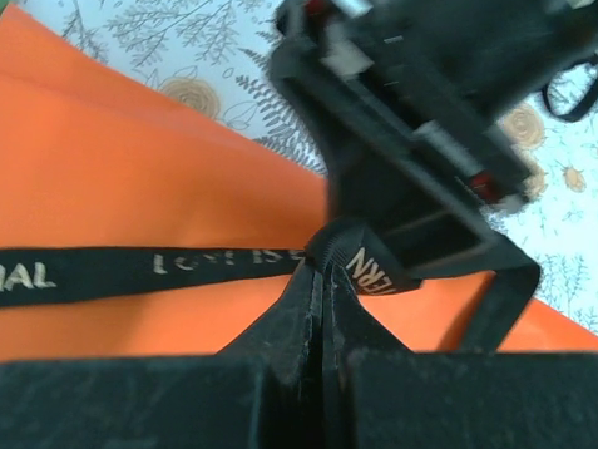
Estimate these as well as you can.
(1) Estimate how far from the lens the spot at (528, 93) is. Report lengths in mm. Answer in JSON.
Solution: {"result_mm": 147}
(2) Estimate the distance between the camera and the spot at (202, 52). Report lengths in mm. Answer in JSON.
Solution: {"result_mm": 320}
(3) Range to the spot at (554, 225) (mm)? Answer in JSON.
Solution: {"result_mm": 335}
